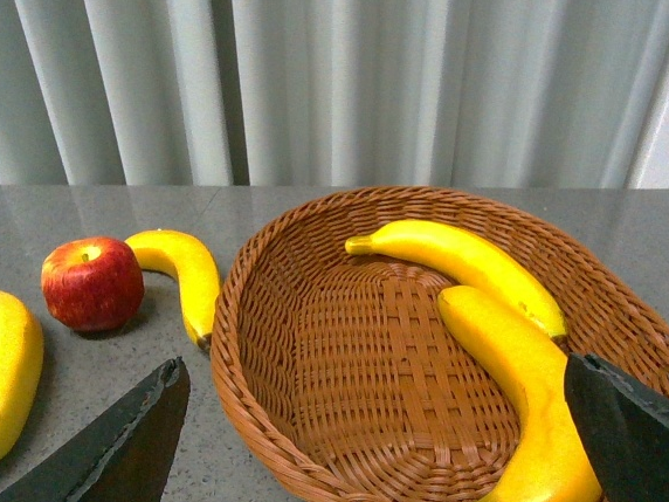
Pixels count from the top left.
does the spot at (x=467, y=410) exceed 6 inches in distance from the camera
(Y/N)
Y.
does the spot at (x=330, y=289) exceed 30 inches in distance from the camera
(Y/N)
N.
does the spot at (x=442, y=116) exceed 59 inches in distance from the camera
(Y/N)
N.
does the spot at (x=158, y=348) exceed 29 inches in distance from the camera
(Y/N)
N.
